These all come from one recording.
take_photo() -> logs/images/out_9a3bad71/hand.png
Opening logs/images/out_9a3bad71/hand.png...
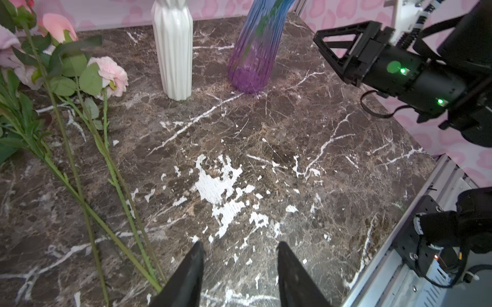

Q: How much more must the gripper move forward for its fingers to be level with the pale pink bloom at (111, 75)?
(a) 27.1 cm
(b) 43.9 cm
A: (a) 27.1 cm
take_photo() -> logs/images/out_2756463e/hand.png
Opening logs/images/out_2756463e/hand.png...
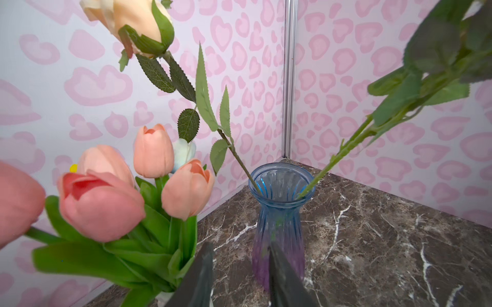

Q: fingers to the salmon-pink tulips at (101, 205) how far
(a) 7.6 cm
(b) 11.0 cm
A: (a) 7.6 cm
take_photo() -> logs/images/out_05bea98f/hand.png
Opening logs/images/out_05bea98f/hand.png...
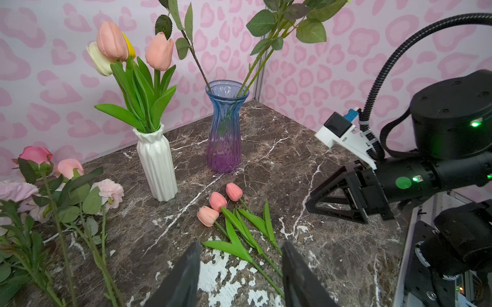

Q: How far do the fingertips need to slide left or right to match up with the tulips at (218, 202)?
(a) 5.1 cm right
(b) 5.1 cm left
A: (b) 5.1 cm left
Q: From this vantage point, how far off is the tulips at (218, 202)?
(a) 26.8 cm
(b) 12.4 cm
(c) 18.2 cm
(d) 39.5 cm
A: (d) 39.5 cm
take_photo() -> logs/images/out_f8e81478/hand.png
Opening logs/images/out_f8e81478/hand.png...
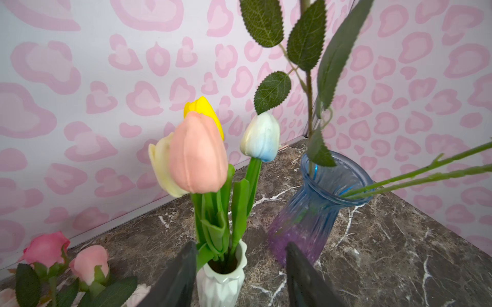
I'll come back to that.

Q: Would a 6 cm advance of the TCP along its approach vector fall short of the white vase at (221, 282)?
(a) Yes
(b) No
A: (b) No
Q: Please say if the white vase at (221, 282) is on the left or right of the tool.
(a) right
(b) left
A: (b) left
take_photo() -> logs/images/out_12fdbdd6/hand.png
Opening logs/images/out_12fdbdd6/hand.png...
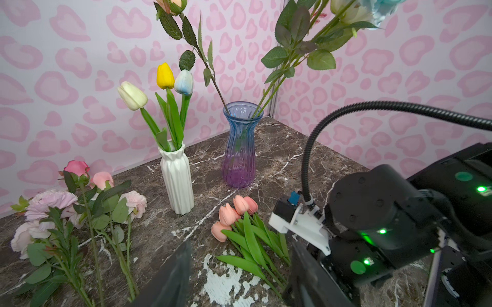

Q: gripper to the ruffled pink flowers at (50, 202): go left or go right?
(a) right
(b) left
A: (b) left
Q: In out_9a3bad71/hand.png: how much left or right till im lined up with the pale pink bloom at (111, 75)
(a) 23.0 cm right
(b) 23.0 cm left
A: (b) 23.0 cm left
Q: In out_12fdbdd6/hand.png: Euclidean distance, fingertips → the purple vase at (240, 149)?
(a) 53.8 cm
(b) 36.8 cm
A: (b) 36.8 cm
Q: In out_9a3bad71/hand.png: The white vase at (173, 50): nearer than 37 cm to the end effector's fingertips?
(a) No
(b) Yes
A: (b) Yes
